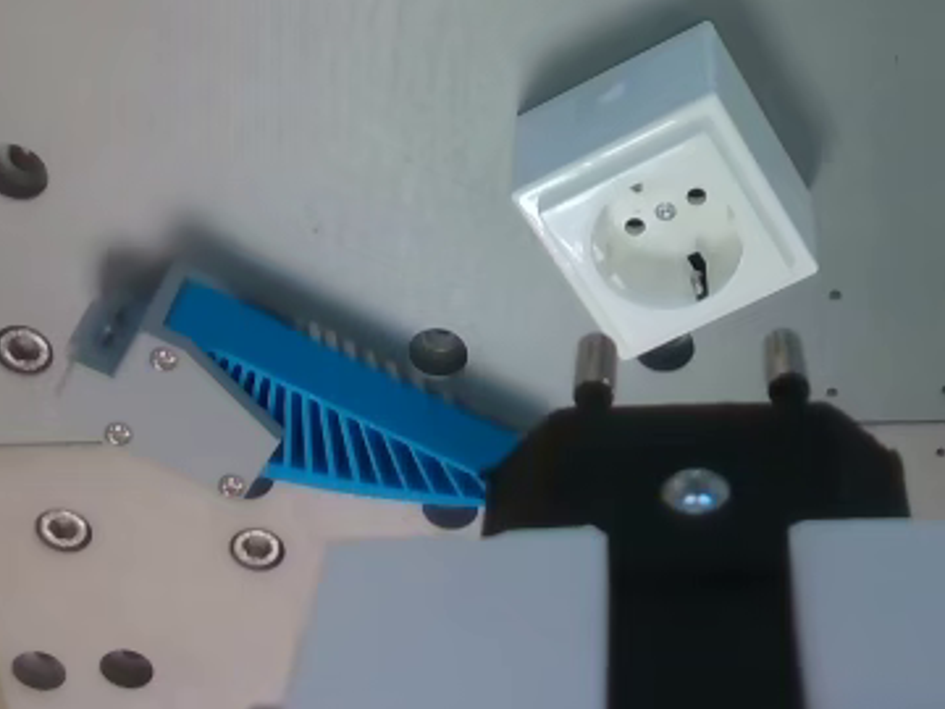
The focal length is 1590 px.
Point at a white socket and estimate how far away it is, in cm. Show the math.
Pixel: (662, 193)
Edge pixels: (601, 75), (722, 317)
Apparent size = √((722 − 601)² + (317 − 75)²) = 271 px
Real size ≈ 7.4 cm
Depth = focal length × real size ÷ apparent size = 1590 × 7.4 ÷ 271 = 43.4 cm
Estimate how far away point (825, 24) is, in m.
0.44
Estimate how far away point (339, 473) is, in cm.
47.2
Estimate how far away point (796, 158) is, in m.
0.46
